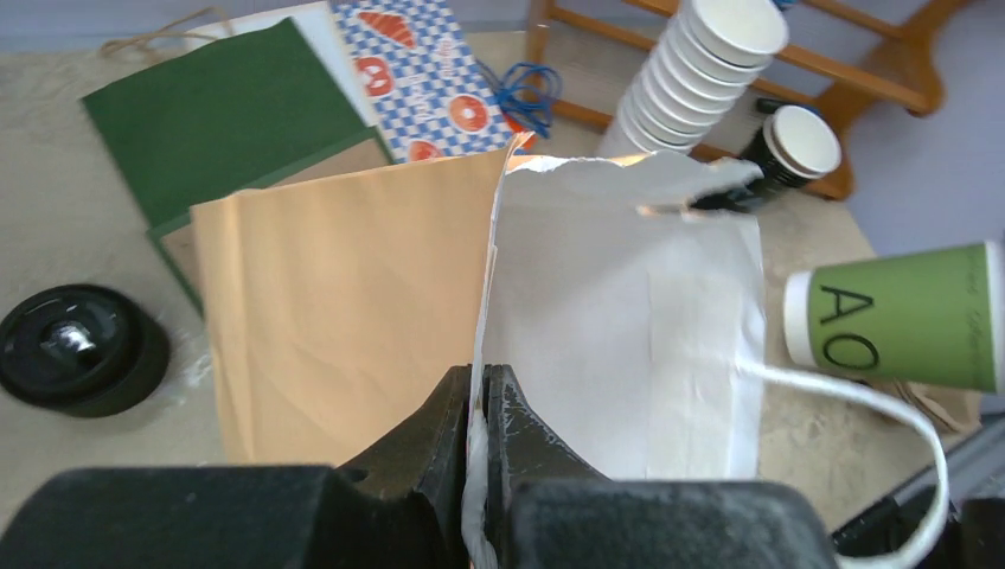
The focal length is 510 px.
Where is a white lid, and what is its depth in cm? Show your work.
Pixel: (797, 285)
Edge pixels: (797, 273), (800, 364)
Size in the image = √((800 − 797)² + (364 − 273)²) = 91 px
Actual size ≈ 5.7 cm
Distance from the camera = focal length × actual size ÷ size in the image = 510 × 5.7 ÷ 91 = 31.9 cm
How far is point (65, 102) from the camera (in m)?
0.46
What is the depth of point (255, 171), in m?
0.46
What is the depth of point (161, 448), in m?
0.39
